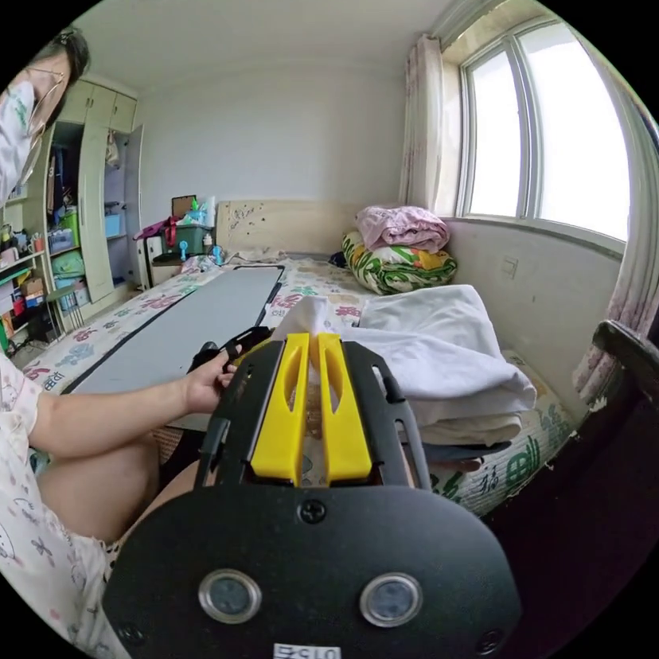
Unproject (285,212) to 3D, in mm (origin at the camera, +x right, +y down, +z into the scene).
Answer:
(-693, -1928, 3387)

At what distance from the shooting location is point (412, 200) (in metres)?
2.680

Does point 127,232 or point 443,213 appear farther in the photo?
point 127,232

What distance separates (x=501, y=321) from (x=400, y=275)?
0.927m

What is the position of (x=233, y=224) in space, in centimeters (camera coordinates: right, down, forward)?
(-159.9, -181.8, 340.8)

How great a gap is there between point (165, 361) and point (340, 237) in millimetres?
3320

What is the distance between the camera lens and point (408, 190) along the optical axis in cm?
278.3

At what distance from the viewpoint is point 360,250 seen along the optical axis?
2.279 m

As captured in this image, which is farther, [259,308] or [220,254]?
[220,254]

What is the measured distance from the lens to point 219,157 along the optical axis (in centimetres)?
293.3

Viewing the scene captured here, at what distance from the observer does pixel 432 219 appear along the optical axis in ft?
6.132

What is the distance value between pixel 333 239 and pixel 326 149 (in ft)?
4.962

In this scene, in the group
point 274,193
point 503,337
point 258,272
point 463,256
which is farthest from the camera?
point 274,193

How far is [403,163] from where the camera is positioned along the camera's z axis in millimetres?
2717

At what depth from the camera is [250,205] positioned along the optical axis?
3316 millimetres

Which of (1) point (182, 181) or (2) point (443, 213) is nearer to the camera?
(2) point (443, 213)

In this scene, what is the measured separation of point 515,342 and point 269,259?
3.035m

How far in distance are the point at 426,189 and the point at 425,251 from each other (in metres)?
0.968

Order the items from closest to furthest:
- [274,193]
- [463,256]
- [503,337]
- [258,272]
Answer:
[503,337] → [463,256] → [258,272] → [274,193]

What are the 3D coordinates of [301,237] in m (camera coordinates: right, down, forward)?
(-0.446, -1.514, 3.534)

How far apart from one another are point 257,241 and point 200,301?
2409mm

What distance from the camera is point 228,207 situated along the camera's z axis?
3.303 meters

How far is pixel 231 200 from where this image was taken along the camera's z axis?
3.274 metres
